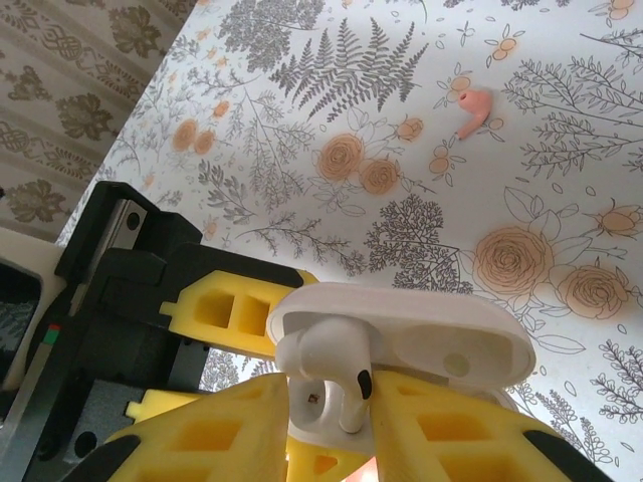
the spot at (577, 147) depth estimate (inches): 8.5
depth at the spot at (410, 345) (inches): 3.5
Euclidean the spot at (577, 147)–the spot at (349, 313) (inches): 7.8
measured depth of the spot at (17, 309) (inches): 5.0
